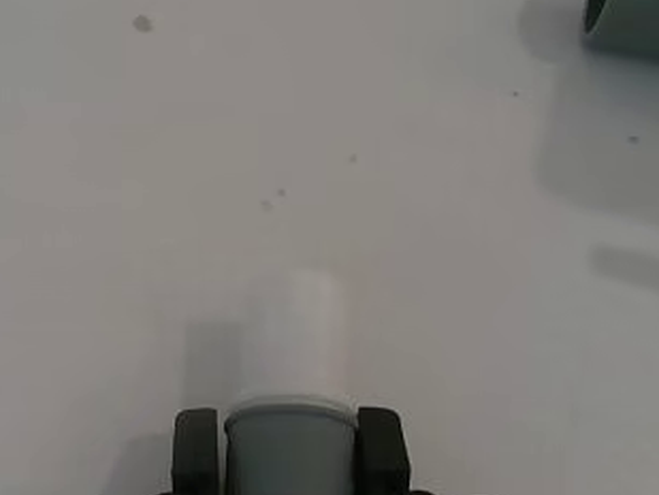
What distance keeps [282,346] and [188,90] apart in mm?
85

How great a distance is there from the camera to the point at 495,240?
0.708ft

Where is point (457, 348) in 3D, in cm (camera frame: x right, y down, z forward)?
(2.9, 2.4, 19.5)

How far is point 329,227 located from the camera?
207 mm

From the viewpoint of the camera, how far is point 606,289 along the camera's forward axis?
212mm

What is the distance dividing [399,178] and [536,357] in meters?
0.057

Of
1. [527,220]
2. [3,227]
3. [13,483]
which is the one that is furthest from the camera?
[527,220]

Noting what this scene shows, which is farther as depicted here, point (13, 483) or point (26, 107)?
point (26, 107)

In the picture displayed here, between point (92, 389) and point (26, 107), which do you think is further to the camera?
point (26, 107)

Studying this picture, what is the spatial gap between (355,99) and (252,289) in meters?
0.077

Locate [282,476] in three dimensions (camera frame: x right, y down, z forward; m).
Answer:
(-0.009, 0.042, 0.150)

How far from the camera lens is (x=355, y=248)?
205 millimetres

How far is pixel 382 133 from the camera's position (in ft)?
0.751

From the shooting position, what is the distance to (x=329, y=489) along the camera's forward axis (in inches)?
5.89

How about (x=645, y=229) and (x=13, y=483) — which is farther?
(x=645, y=229)

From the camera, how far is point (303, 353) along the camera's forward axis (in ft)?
0.546

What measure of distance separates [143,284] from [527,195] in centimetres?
10.3

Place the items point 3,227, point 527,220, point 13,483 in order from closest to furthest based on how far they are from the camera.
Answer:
1. point 13,483
2. point 3,227
3. point 527,220

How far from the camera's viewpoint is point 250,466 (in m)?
0.152

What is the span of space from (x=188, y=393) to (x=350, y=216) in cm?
6.3

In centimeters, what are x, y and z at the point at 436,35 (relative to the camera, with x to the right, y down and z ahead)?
(3.0, -6.0, 25.1)

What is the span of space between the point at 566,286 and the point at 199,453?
10.5 cm

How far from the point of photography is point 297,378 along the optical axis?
0.163m
